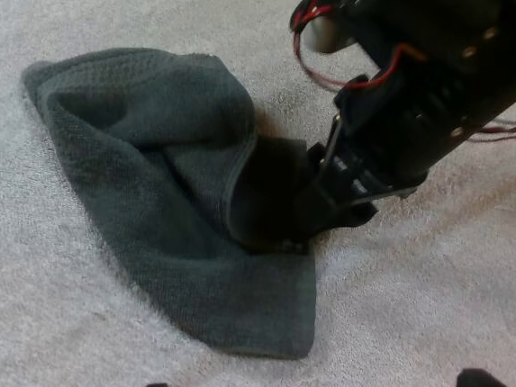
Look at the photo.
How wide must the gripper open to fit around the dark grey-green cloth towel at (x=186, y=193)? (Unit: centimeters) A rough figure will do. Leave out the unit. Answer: 16
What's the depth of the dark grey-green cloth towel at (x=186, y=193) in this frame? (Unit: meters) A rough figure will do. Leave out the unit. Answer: 0.38
